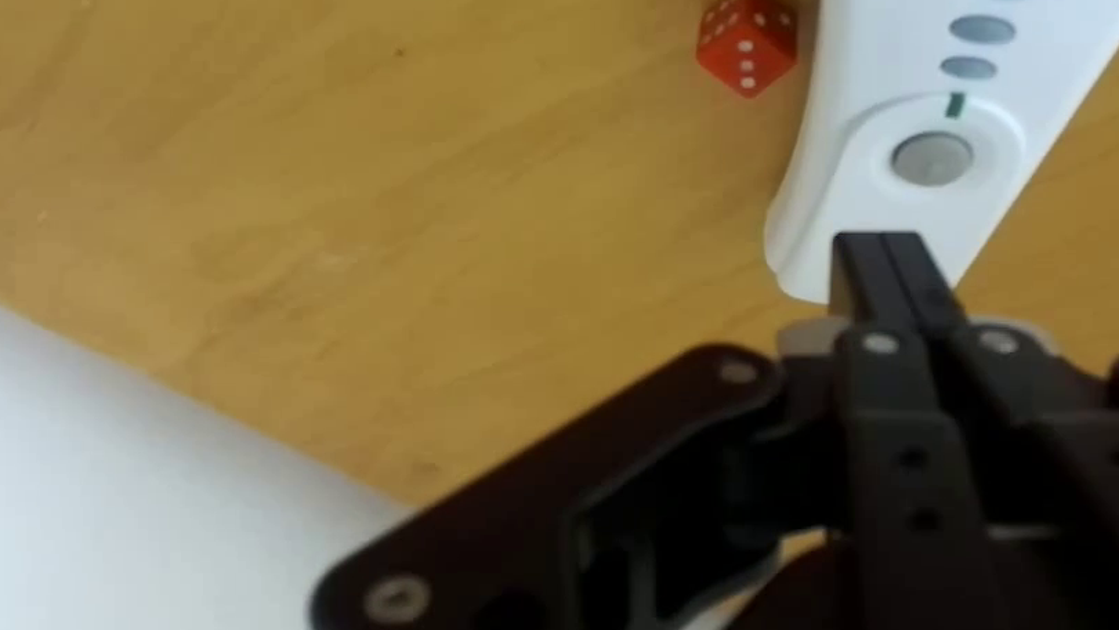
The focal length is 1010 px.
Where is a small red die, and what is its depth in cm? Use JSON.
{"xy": [749, 22], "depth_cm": 20.0}
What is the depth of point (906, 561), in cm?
8.1
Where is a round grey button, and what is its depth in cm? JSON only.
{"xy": [933, 156], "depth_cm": 19.3}
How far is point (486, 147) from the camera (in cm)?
25.3
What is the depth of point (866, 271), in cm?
15.0
